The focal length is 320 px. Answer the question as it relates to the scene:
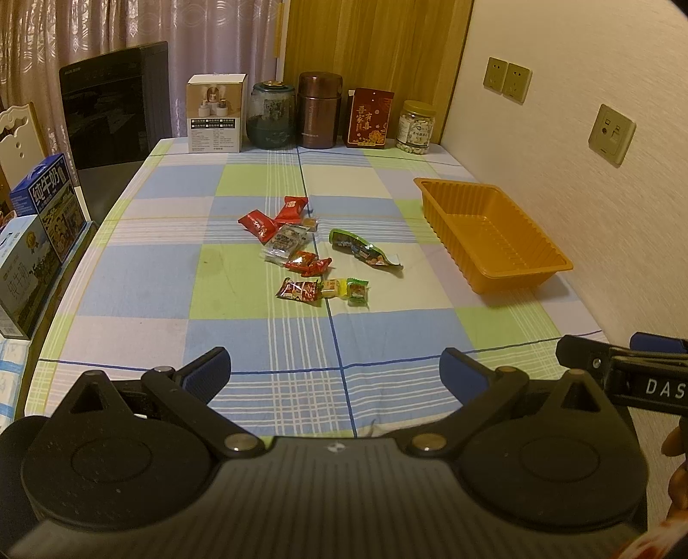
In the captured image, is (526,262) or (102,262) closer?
(102,262)

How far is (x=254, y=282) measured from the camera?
0.42 m

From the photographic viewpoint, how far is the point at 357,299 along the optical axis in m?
0.42

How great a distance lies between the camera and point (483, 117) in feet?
2.34

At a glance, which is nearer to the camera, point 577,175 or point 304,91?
point 577,175

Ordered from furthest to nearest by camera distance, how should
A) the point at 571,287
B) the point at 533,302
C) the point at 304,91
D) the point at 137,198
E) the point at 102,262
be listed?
the point at 304,91, the point at 137,198, the point at 571,287, the point at 533,302, the point at 102,262

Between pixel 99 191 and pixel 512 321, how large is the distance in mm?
1205

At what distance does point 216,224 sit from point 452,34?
0.82 meters

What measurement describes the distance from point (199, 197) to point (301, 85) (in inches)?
15.10

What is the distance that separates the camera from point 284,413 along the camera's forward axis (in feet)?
0.96

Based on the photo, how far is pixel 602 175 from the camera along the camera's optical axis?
0.40 meters

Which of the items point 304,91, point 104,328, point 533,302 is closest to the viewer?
point 104,328

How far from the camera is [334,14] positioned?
2.036ft

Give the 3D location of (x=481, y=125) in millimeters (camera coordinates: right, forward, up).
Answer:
(388, 725, 390)

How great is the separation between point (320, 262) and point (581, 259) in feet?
1.56

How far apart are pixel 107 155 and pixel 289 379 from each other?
0.96 m

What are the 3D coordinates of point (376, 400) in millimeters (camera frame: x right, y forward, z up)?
(43, 312, -132)

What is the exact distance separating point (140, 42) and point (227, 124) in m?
1.16

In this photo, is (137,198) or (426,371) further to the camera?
(137,198)

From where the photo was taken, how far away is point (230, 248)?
1.522 feet

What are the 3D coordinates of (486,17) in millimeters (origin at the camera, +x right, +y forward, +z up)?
(408, 589, 689)

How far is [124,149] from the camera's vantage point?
2.621ft

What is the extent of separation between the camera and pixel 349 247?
1.628ft
